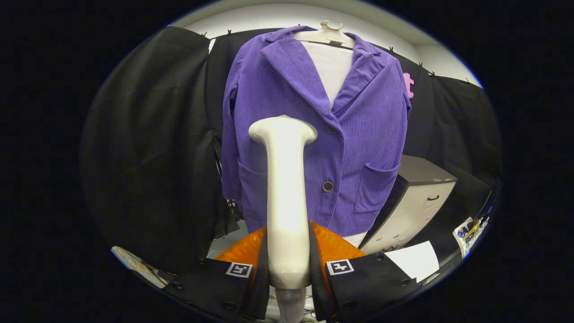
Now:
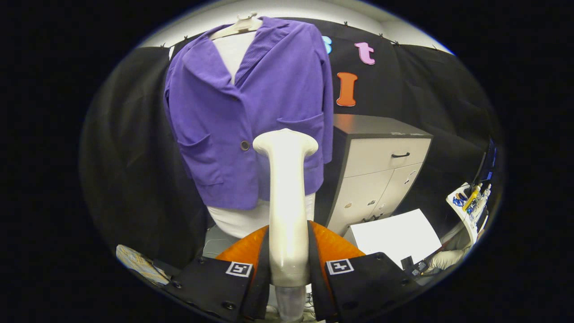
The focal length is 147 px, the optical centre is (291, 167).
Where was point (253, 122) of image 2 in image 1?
[346, 164]
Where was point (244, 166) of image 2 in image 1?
[320, 207]
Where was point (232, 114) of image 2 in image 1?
[322, 148]
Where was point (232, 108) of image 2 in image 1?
[326, 142]
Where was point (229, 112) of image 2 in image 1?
[322, 145]
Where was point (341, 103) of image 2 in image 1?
hidden
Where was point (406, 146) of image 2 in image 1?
[438, 190]
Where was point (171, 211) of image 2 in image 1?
[182, 218]
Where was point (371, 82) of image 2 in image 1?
hidden
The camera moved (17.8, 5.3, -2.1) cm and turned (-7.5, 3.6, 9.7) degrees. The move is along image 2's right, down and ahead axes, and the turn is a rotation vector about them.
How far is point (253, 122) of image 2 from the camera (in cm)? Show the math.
In image 1: (346, 164)
Lens distortion: too large to triangulate
Depth ~ 32.3 cm
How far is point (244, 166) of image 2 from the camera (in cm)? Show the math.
In image 1: (320, 207)
Lens distortion: too large to triangulate
Depth ~ 35.9 cm
